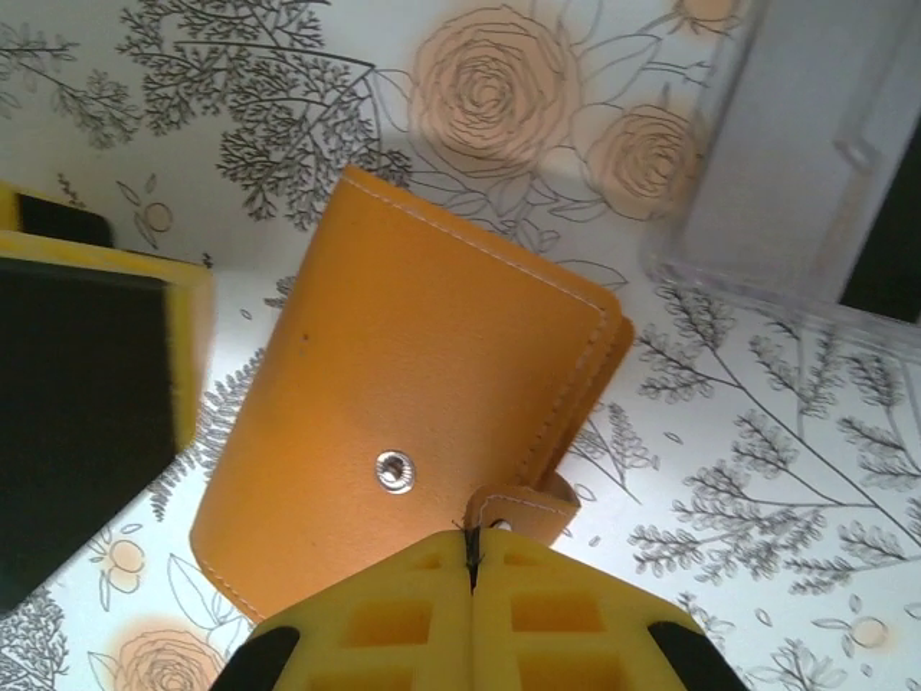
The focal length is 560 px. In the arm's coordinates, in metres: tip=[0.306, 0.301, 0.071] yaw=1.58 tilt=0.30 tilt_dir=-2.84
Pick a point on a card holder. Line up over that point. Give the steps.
Card holder: at (439, 360)
Spot straight below the gripper: (478, 512)
Error right in the image ≈ -0.008 m
Error up in the image ≈ 0.029 m
Image right, in the arm's axes = (cos(yaw), sin(yaw)) = (cos(1.58), sin(1.58)) = (-0.009, 1.000)
Image up, in the arm's axes = (-sin(yaw), cos(yaw)) = (-1.000, -0.009)
Move = error right × image right + error up × image up = -0.008 × (-0.009, 1.000) + 0.029 × (-1.000, -0.009) = (-0.029, -0.008) m
Goal = tip + move = (0.306, 0.301) + (-0.029, -0.008) = (0.277, 0.293) m
Length of the move = √((-0.029)² + (-0.008)²) = 0.030 m
Lined up to begin with (within 0.02 m)? 0.030 ≥ 0.02, so no
